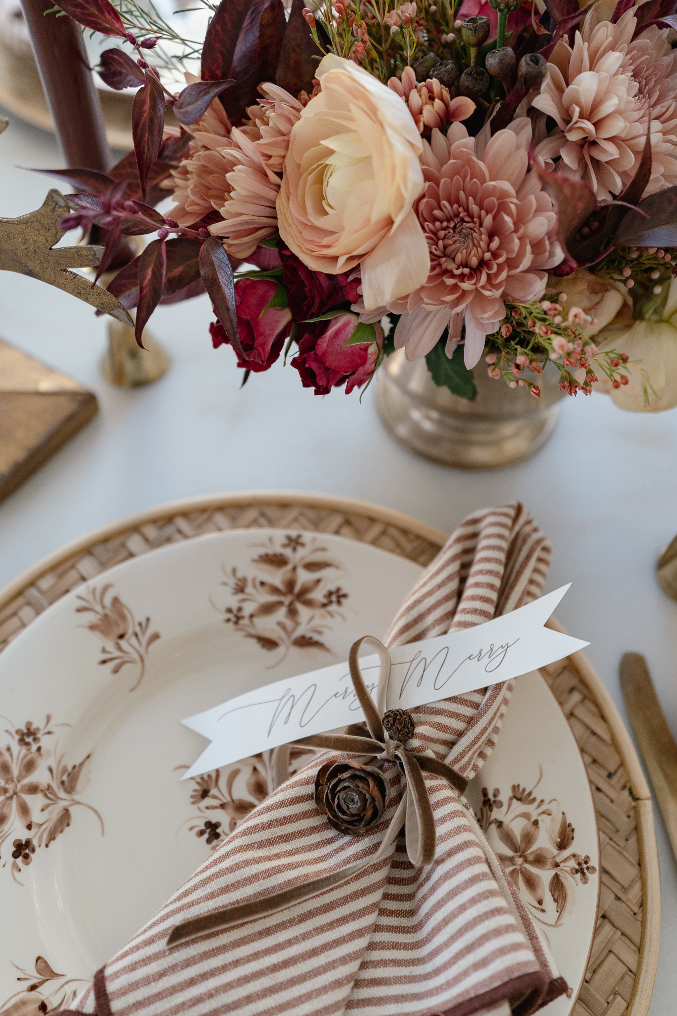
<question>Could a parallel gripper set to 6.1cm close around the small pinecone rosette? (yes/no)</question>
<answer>Yes</answer>
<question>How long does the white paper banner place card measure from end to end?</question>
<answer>Best guess, 18.3cm.</answer>
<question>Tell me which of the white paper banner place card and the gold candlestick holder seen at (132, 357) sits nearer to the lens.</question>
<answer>The closer one is the white paper banner place card.</answer>
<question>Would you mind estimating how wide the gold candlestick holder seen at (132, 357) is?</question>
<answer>I'd put it at 4.0cm.</answer>
